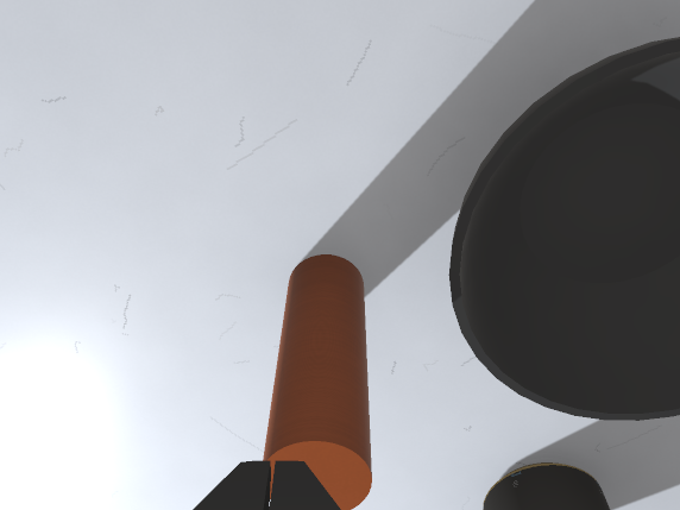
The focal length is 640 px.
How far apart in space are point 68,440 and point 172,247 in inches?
4.45

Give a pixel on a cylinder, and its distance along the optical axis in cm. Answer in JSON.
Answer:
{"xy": [323, 381], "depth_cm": 17.2}

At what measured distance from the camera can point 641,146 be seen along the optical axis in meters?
0.20

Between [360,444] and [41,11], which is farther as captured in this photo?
[41,11]

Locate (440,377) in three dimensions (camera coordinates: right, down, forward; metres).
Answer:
(0.040, 0.049, 0.258)

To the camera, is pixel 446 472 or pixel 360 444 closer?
pixel 360 444

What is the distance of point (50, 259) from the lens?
0.23 metres

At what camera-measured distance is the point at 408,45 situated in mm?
192

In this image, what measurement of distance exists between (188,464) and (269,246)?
0.391ft

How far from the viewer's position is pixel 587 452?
0.28m

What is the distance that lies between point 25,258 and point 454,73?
164 mm

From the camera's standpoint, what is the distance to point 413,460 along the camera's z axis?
28.3 centimetres

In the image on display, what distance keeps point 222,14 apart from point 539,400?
154mm

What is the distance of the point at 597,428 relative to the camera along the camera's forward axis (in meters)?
0.27

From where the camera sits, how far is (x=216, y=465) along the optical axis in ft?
0.94

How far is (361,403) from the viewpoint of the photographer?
6.84 inches

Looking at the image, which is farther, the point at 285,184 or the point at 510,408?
the point at 510,408

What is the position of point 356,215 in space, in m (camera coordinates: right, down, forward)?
(0.006, -0.014, 0.222)

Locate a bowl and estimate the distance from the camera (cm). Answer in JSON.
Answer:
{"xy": [600, 240], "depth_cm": 22.1}
